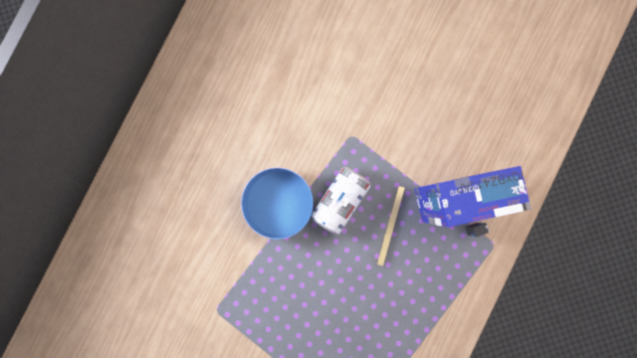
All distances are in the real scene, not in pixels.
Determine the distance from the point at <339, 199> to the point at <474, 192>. about 26 cm
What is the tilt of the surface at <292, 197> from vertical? about 90 degrees
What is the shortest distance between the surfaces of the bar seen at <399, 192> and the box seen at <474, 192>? about 2 cm
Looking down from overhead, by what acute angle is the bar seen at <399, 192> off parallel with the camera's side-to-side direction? about 74 degrees
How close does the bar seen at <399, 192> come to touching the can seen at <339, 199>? about 6 cm
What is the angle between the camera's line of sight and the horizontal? about 87 degrees
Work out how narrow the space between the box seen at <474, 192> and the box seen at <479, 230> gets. about 2 cm
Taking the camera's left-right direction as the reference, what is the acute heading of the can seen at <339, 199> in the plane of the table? about 57 degrees
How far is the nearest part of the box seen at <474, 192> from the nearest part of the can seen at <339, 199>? about 9 cm
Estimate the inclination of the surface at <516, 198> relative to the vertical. about 90 degrees
